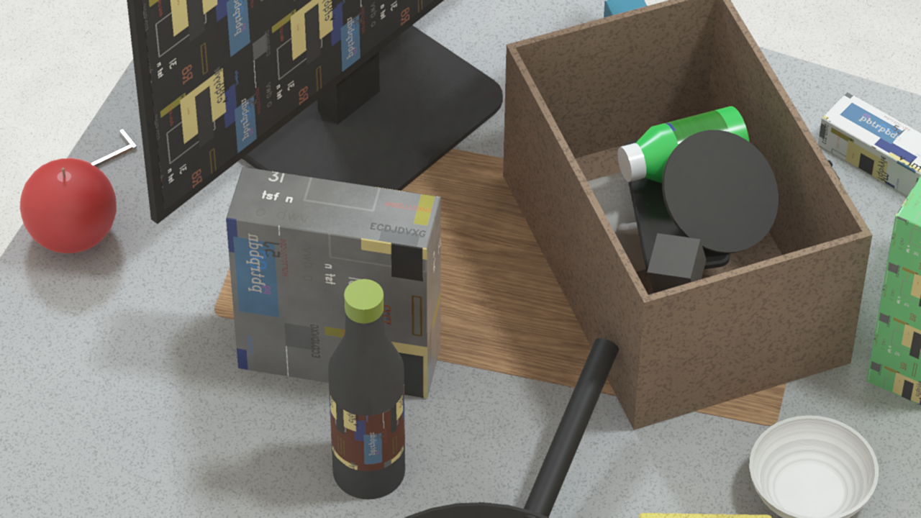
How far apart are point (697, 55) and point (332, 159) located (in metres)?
0.336

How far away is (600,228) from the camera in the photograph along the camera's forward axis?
2.515 metres

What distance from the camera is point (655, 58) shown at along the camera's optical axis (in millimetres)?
2711

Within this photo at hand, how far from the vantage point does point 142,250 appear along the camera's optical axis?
270.8cm

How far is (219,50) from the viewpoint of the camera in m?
2.551

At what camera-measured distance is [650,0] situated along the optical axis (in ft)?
13.137

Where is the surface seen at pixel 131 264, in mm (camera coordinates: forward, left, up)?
(2698, 286, -5)

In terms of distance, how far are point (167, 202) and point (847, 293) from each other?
0.575m

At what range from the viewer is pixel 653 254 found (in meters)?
2.518

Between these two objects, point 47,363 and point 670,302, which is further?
point 47,363

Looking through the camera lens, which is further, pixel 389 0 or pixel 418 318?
pixel 389 0

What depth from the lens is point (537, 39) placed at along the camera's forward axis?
263.7 cm

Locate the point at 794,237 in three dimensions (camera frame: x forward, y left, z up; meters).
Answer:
(2.663, -0.286, 0.018)

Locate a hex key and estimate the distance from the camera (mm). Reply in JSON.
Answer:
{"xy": [118, 152], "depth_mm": 2774}

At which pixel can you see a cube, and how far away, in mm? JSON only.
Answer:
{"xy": [675, 262], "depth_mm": 2511}

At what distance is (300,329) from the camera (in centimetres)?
256.5

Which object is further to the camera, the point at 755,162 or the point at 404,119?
the point at 404,119

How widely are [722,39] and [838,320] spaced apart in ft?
0.931

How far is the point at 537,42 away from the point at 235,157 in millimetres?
278
